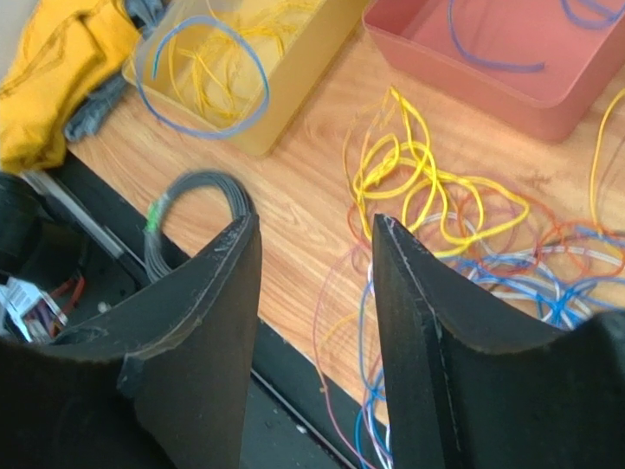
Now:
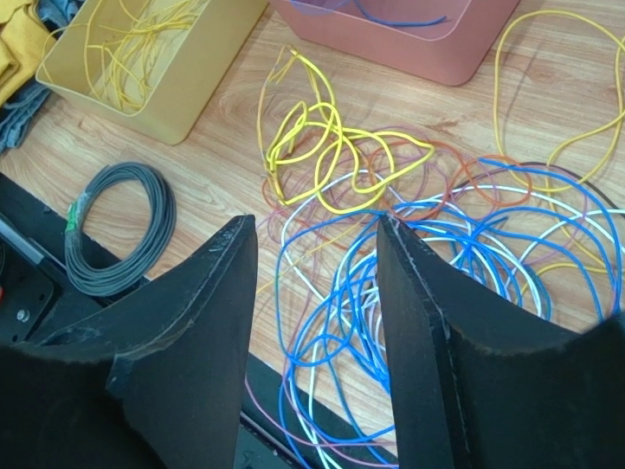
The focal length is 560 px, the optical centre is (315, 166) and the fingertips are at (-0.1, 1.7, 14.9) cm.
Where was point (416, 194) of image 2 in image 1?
[504, 247]
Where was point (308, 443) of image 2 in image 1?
out of view
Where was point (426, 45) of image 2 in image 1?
[525, 96]
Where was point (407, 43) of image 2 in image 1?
[505, 91]
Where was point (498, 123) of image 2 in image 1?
[593, 186]
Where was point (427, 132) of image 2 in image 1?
[518, 186]
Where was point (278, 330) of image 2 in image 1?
[359, 361]
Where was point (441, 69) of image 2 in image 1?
[537, 122]
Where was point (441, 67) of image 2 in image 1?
[538, 119]
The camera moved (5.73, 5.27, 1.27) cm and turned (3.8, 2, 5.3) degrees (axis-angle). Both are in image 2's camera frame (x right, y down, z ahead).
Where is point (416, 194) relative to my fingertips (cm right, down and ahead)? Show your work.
In image 1: (504, 247)
Lens distortion: small
Without the rotation = (504, 247) rotated by (-3.8, -2, -5.3) degrees = (493, 267)
Shift in x = 493 - 416 = 77 px
Pixels from centre = 493 - 315 = 178 px
Depth = (focal length × move right - pixels from centre × move ahead) / shift = (560 × 5.73 - 178 × 1.27) / 77 = (3208.8 - 226.06) / 77 = 2982.74 / 77 = 38.7 cm
Right of the camera = (x - centre x) × depth / focal length = (416 - 315) × 38.7 / 560 = 7.0 cm
Down from the camera = (y - centre y) × depth / focal length = (194 - 166) × 38.7 / 560 = 1.9 cm
Offset = (right, down, depth) - fingertips = (7.0, 1.9, 38.7) - (-0.1, 1.7, 14.9) = (7.1, 0.2, 23.8) cm
Would the fingertips close on that exact spot? no
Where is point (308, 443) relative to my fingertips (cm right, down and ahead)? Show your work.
In image 1: out of view, so can't triangulate
Depth by eye ≈ 33.5 cm
Right of the camera = (x - centre x) × depth / focal length = (308 - 315) × 33.5 / 560 = -0.4 cm
Down from the camera = (y - centre y) × depth / focal length = (443 - 166) × 33.5 / 560 = 16.6 cm
Offset = (right, down, depth) - fingertips = (-0.4, 16.6, 33.5) - (-0.1, 1.7, 14.9) = (-0.3, 14.9, 18.6) cm
Would the fingertips close on that exact spot? no
